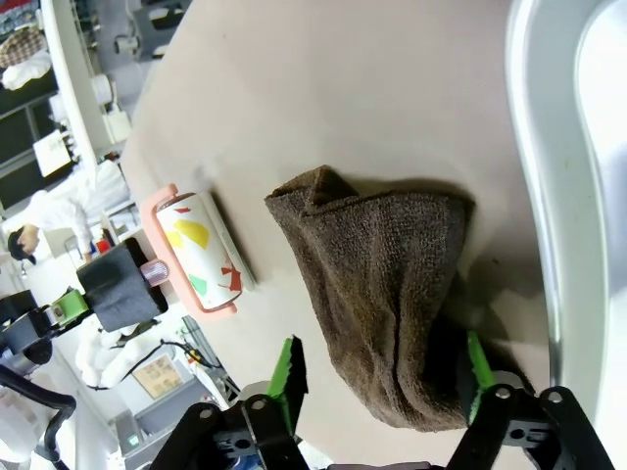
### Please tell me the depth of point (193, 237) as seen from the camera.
Approximately 11.9 inches.

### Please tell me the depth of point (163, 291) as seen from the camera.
Approximately 13.3 inches.

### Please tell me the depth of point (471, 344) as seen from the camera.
Approximately 4.9 inches.

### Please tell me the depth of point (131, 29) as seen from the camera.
Approximately 59.2 inches.

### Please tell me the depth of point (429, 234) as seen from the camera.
Approximately 5.2 inches.

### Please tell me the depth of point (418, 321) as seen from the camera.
Approximately 5.4 inches.

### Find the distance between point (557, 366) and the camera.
Approximately 3.8 inches.

